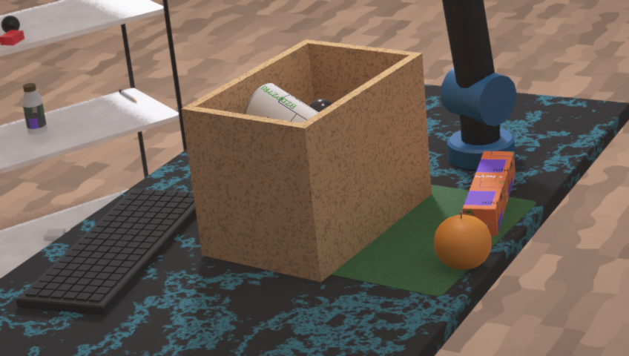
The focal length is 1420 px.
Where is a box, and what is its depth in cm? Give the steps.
Pixel: (491, 188)
Edge pixels: (471, 184), (509, 195)
Size in pixels = √((509 − 471)² + (195 − 184)²) = 40 px
Physical size ≈ 5.9 cm
Depth = focal length × physical size ÷ size in pixels = 1420 × 5.9 ÷ 40 = 209.4 cm
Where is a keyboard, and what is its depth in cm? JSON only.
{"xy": [112, 253], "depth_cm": 198.7}
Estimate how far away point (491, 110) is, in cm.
213.4
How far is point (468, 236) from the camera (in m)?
1.84
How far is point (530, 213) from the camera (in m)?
2.02
